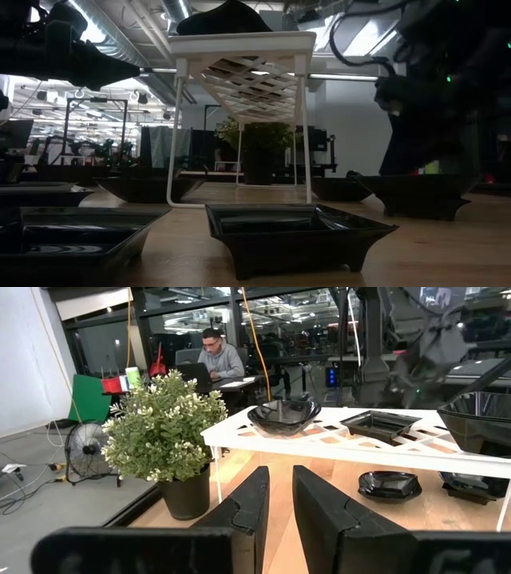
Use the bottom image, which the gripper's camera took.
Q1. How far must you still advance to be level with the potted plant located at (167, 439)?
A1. 193 millimeters

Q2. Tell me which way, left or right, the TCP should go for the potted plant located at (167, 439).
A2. left

